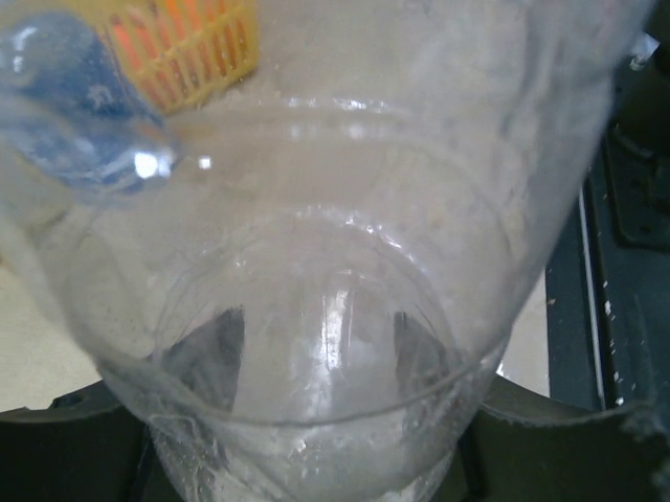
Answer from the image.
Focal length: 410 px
Input: Does the spot at (603, 328) lie farther from the camera than the spot at (221, 37)? True or false?
Output: False.
Input: If I'm looking through this camera, how far away is the spot at (467, 438), in centimeters? No need to be exact.
Output: 7
Input: Tell me which of the spot at (37, 390) and the spot at (540, 424) is more distant from the lens.
Output: spot at (37, 390)
